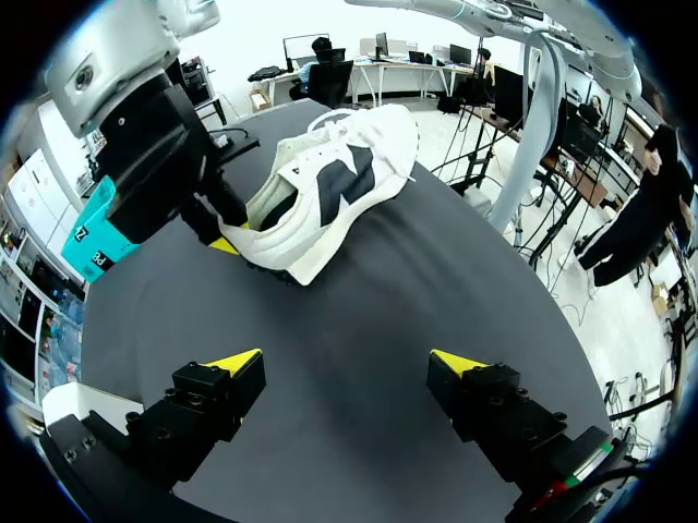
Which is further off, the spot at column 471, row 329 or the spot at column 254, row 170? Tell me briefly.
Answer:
The spot at column 254, row 170 is further away.
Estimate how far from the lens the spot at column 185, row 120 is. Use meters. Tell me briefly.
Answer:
I'd estimate 0.112 m.
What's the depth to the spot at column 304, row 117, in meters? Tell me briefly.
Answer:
0.707 m.
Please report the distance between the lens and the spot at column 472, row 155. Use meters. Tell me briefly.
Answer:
The depth is 1.034 m.
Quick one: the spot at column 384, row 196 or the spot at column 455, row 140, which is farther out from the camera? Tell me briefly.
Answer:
The spot at column 455, row 140 is deeper.
